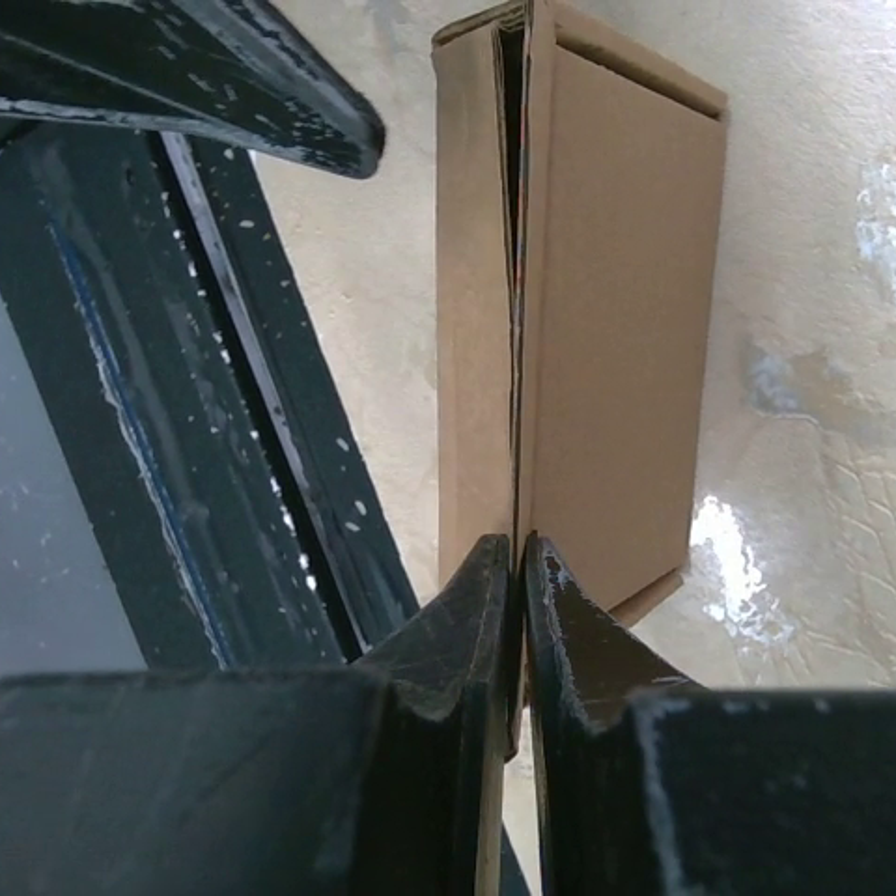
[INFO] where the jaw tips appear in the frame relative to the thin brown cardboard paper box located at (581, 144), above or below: below
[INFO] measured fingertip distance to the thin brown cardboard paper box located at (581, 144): 7.7 centimetres
